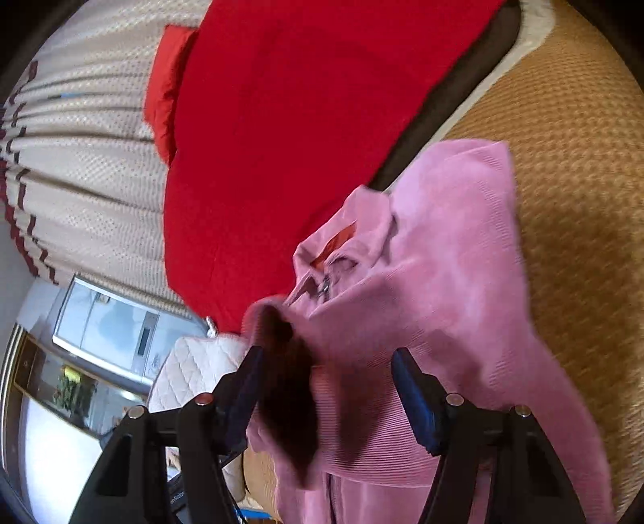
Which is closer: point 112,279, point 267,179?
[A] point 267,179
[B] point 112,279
[A] point 267,179
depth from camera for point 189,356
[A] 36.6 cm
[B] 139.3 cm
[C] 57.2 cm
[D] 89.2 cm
[D] 89.2 cm
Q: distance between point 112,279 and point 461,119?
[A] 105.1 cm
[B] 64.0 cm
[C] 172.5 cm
[C] 172.5 cm
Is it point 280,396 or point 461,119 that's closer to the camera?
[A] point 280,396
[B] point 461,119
[A] point 280,396
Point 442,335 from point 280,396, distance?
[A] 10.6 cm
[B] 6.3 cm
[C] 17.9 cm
[A] 10.6 cm
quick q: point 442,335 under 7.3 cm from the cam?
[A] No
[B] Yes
[A] No
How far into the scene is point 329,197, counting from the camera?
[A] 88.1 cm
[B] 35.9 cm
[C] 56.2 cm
[B] 35.9 cm
